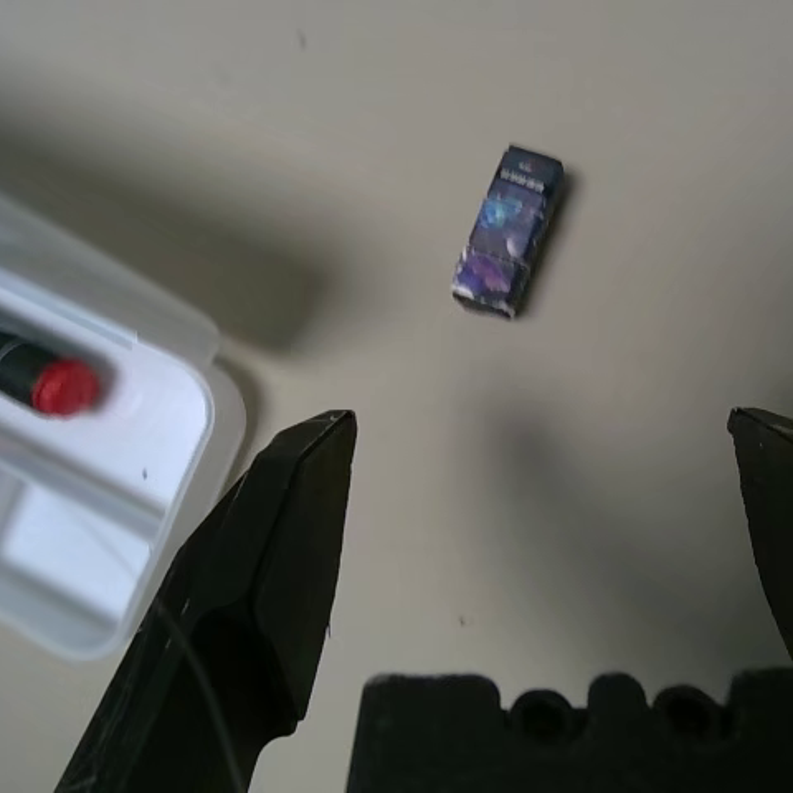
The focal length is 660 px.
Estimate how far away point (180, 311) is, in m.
0.191
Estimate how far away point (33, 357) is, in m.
0.180
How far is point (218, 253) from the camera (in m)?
0.192
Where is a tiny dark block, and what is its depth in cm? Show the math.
Pixel: (511, 228)
Opposite edges: (480, 310), (537, 153)
Apparent span = sqrt((537 - 480)^2 + (310 - 153)^2) = 167 px
Real span: about 4.2 cm
Depth = focal length * real span / apparent span = 660 * 4.2 / 167 = 16.6 cm
